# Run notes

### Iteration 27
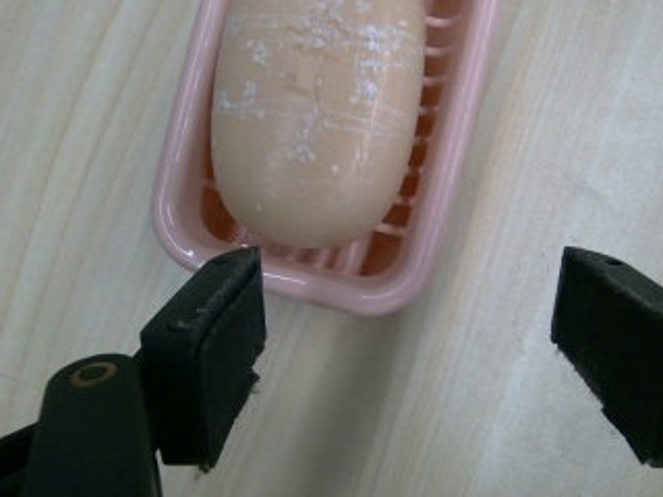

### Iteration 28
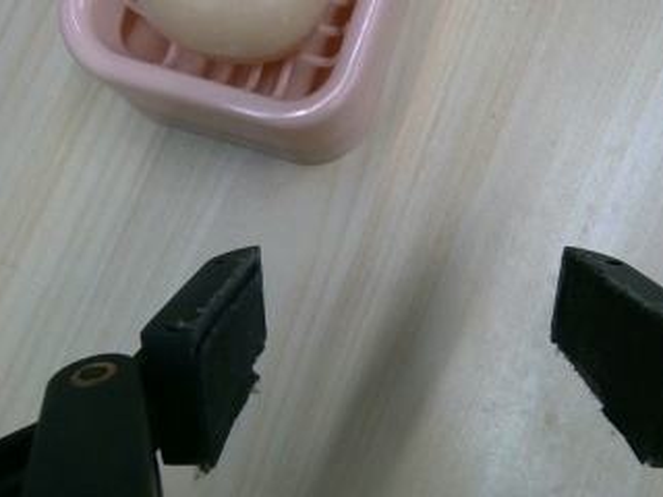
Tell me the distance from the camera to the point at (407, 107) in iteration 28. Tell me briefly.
14.5 centimetres from the camera.

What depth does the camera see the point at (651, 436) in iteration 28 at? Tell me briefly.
Maybe 6.6 centimetres.

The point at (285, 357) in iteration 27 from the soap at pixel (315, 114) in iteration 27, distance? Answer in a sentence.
I'd say 8.7 centimetres.

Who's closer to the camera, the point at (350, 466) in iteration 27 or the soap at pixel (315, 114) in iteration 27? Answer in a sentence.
That would be the soap at pixel (315, 114) in iteration 27.

